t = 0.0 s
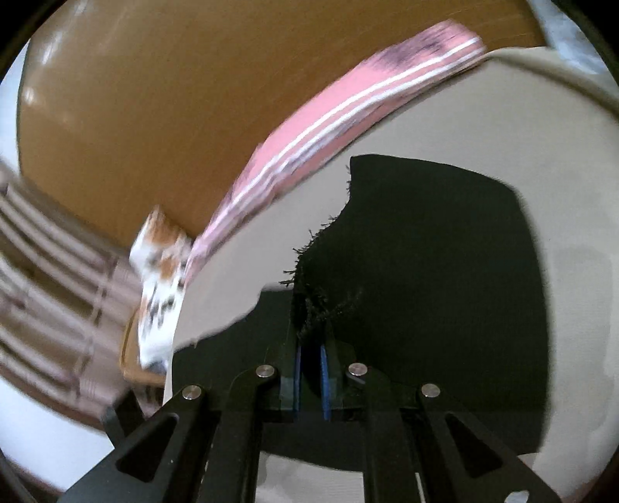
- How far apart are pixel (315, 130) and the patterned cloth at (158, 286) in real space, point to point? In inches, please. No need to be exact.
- Approximately 35 inches.
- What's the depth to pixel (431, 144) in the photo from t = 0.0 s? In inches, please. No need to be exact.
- It's roughly 11 inches from the lens.
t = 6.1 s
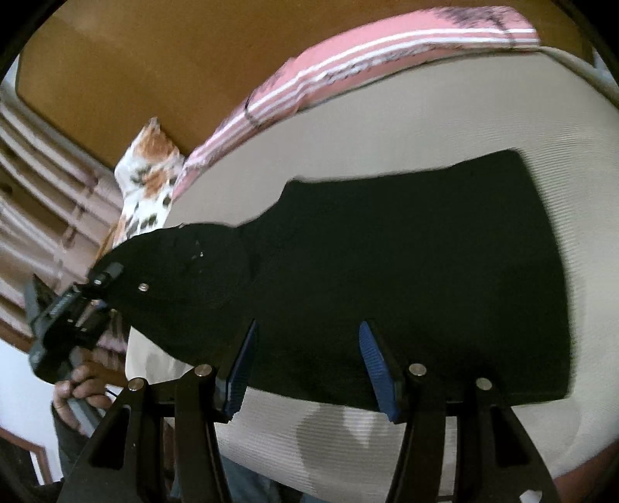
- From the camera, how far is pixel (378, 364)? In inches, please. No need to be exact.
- About 3 inches.
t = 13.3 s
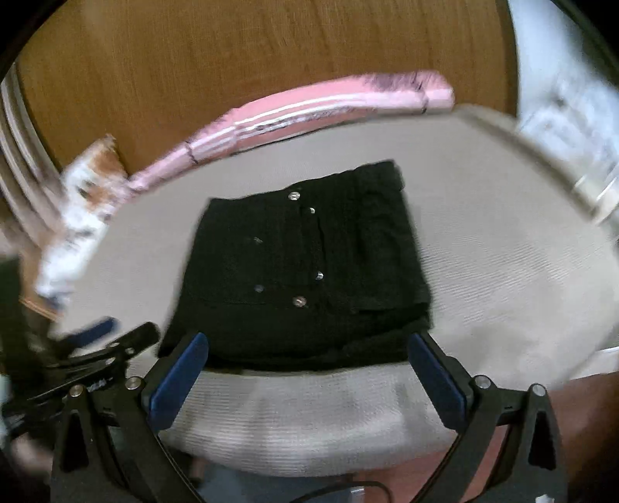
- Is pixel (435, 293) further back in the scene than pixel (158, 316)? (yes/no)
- No.
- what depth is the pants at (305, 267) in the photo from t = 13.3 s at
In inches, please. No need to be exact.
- Close to 8 inches.
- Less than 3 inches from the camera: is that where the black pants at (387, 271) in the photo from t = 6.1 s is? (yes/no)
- No.
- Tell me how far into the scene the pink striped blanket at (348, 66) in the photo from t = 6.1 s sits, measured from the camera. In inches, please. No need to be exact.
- The depth is 12 inches.
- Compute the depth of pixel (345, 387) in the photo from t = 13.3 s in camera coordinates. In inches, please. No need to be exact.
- 6 inches from the camera.
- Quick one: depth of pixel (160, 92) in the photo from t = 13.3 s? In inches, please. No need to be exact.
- I'd estimate 20 inches.
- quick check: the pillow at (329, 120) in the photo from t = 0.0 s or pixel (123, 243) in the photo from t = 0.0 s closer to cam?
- The pillow at (329, 120) in the photo from t = 0.0 s is the nearer one.
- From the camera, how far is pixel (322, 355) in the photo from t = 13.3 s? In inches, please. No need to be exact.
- Roughly 7 inches from the viewpoint.
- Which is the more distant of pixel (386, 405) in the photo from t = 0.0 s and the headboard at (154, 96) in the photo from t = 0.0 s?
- Looks like the headboard at (154, 96) in the photo from t = 0.0 s.
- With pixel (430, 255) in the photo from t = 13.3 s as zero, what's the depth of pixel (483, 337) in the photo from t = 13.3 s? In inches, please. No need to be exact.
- Close to -3 inches.
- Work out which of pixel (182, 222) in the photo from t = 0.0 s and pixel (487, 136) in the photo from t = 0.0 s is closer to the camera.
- Looks like pixel (487, 136) in the photo from t = 0.0 s.
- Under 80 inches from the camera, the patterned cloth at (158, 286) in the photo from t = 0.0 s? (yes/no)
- Yes.
